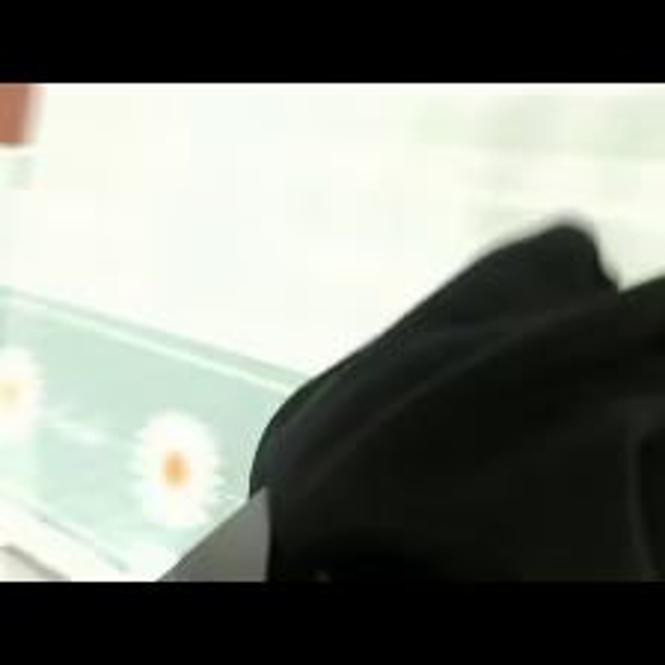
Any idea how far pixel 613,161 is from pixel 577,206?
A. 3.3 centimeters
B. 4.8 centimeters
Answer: A.
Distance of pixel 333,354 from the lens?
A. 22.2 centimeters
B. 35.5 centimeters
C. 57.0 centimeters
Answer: C.
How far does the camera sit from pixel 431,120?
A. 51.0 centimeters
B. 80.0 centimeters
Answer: A.
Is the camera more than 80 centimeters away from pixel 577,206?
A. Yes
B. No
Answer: B.
